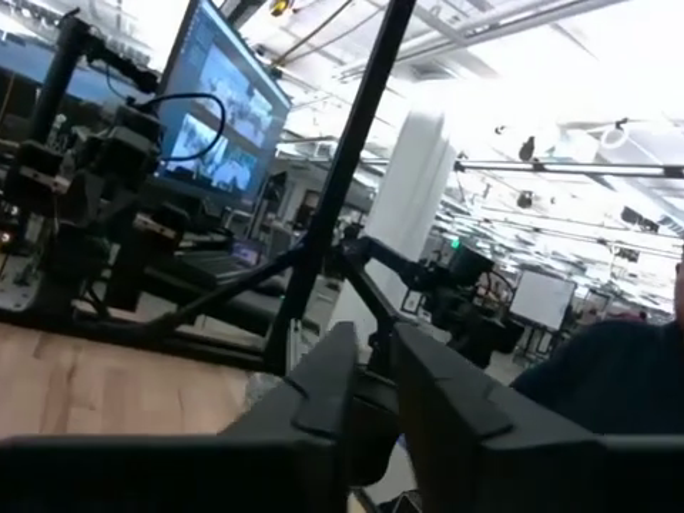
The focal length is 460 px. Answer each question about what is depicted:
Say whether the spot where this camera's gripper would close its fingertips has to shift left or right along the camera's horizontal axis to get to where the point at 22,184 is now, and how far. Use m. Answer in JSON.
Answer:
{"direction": "left", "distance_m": 0.367}

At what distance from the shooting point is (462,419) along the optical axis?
6.4cm

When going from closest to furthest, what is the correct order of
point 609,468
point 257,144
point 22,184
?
point 609,468
point 22,184
point 257,144

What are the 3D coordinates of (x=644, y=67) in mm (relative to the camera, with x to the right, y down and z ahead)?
(2406, -1502, 3685)

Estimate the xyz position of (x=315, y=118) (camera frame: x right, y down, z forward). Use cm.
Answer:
(-29.3, -150.8, 507.0)

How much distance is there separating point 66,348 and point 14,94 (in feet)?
14.92

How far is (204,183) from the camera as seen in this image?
125.4 cm

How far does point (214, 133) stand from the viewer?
119.8 centimetres

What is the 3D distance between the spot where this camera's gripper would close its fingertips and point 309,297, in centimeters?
74.0

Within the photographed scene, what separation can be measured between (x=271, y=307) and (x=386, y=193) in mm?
3159

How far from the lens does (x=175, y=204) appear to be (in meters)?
1.19

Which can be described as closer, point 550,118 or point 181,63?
point 181,63

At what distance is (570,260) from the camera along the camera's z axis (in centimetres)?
505.2

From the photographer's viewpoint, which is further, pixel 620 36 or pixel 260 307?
pixel 620 36

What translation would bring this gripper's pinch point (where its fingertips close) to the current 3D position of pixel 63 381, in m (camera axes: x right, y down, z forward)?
(-0.349, 0.132, 0.442)

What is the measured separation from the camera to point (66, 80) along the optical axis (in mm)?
1111

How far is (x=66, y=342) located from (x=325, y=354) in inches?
27.66

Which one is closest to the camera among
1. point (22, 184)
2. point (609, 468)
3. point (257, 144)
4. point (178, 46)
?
point (609, 468)

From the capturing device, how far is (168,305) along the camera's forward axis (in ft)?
3.35

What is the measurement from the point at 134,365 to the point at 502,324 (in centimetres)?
59.3

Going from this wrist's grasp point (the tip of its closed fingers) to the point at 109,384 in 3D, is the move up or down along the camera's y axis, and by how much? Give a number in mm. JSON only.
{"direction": "down", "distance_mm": 145}

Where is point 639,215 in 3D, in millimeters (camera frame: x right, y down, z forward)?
(3135, -429, 4888)

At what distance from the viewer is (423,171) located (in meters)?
4.04

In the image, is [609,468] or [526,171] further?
[526,171]

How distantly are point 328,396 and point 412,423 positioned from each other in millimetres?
28

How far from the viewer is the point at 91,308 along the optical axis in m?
0.77

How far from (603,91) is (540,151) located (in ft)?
2.97
